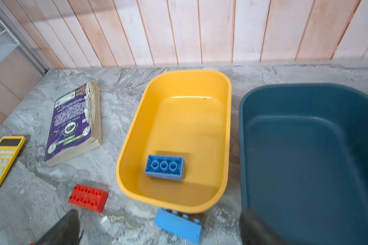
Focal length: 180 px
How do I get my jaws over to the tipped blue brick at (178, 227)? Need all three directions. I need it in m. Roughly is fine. 0.03 meters right; 0.14 meters down; 0.09 meters forward
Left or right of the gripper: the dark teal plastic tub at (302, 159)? right
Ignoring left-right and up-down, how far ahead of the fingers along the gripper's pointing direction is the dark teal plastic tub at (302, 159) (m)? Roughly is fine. 0.15 meters
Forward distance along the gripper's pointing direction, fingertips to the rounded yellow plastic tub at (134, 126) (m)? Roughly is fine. 0.21 meters
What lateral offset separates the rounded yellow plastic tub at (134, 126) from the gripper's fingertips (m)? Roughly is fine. 0.04 meters left
